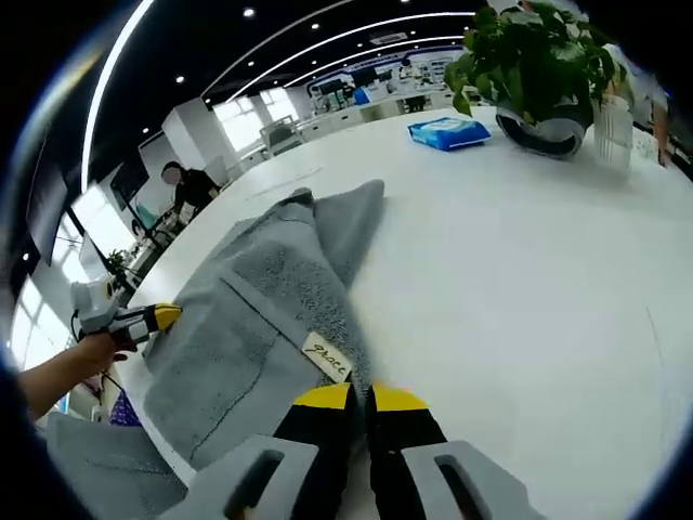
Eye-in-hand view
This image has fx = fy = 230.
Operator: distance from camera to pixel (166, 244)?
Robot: 1.52 m
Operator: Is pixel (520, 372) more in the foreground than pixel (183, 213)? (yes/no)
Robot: Yes
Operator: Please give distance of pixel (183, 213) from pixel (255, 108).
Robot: 4.65 m
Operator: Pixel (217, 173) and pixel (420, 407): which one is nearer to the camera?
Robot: Pixel (420, 407)
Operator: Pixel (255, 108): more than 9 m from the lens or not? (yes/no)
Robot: No
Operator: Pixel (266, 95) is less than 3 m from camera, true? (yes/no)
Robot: No
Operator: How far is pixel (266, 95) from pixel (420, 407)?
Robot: 7.08 m
